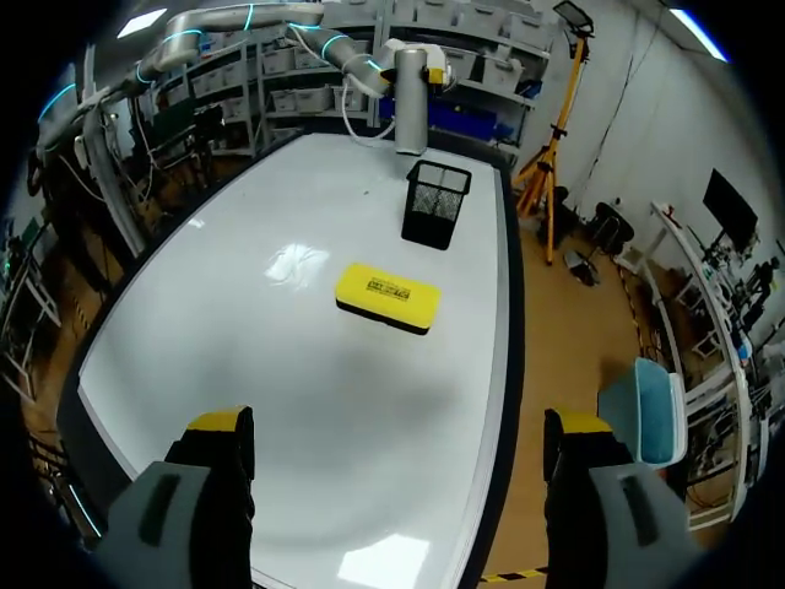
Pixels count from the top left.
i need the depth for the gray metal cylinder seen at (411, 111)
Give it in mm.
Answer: 323
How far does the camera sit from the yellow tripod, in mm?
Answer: 1554
